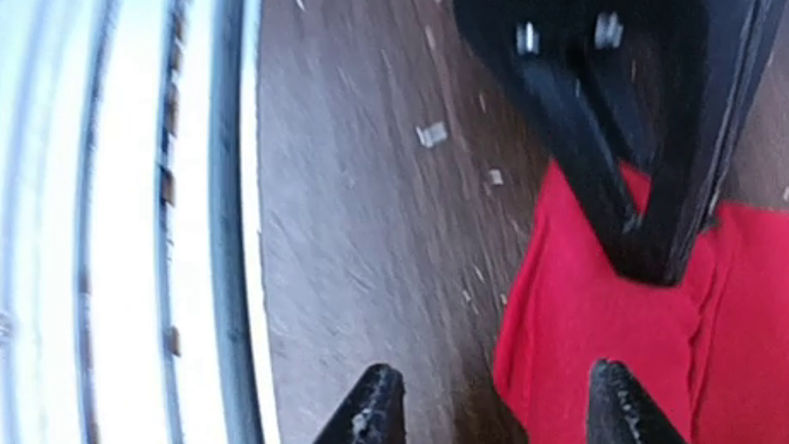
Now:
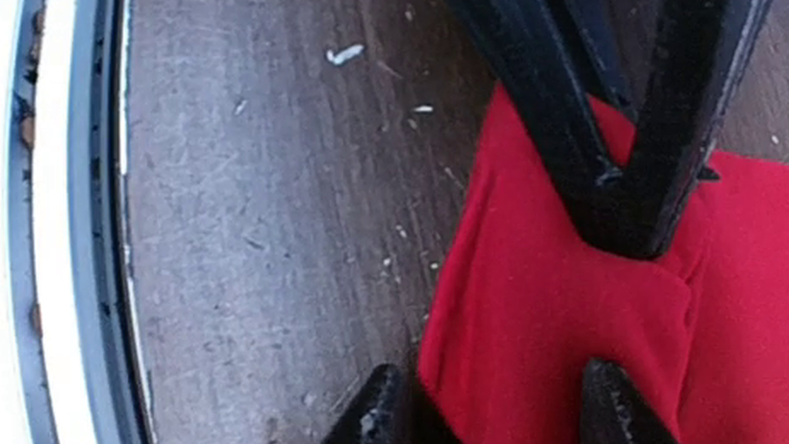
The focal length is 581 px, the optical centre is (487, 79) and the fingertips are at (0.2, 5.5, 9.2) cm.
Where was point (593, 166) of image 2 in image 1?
[621, 217]
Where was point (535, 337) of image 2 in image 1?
[580, 349]
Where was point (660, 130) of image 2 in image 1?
[665, 188]
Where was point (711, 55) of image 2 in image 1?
[696, 135]
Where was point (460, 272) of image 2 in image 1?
[523, 299]
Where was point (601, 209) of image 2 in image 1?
[629, 249]
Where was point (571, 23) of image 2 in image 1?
[609, 113]
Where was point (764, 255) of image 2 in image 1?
[773, 286]
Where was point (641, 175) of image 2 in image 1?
[655, 222]
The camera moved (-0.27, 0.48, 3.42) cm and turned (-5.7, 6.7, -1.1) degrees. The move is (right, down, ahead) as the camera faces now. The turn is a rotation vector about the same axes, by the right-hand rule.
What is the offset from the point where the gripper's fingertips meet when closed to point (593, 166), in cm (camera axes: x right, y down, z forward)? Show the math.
Match in image 1: (621, 217)
Lens distortion: too large to triangulate
Estimated depth ~ 9.7 cm
Right of the camera = (x - centre x) * depth / focal length = (593 - 487) * 9.7 / 581 = 1.8 cm
Down from the camera = (y - centre y) * depth / focal length = (166 - 79) * 9.7 / 581 = 1.5 cm
Offset = (right, down, depth) - fingertips = (1.8, 1.5, 9.7) - (0.2, 5.5, 9.2) = (1.6, -4.0, 0.5) cm
Between the fingers? no
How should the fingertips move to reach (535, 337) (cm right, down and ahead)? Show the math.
Match in image 1: (580, 349)
Lens distortion: too large to triangulate
Estimated depth ~ 9.3 cm
Right of the camera ~ 0.8 cm
Down from the camera ~ 4.4 cm
Offset = (right, down, depth) - fingertips = (0.8, 4.4, 9.3) - (0.2, 5.5, 9.2) = (0.6, -1.1, 0.1) cm
Between the fingers? maybe
